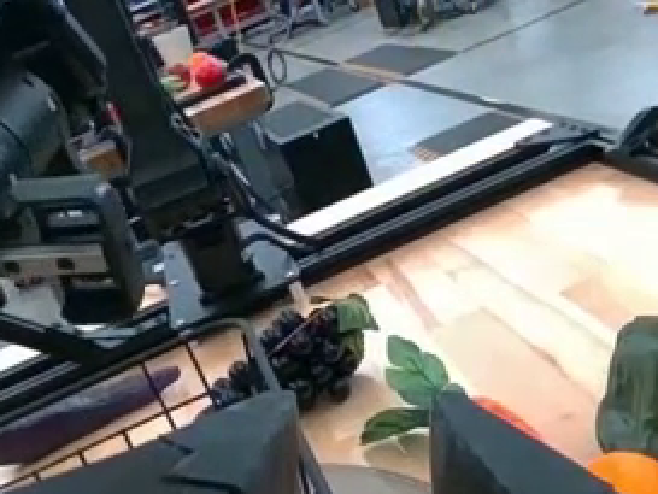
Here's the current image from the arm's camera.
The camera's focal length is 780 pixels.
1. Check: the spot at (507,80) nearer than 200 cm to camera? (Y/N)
N
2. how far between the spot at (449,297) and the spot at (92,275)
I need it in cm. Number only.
38.1
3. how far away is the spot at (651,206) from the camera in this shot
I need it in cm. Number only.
64.7
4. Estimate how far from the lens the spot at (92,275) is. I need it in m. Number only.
0.294
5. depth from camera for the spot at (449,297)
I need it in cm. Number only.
62.6
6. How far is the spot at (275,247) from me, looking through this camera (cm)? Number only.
76.3
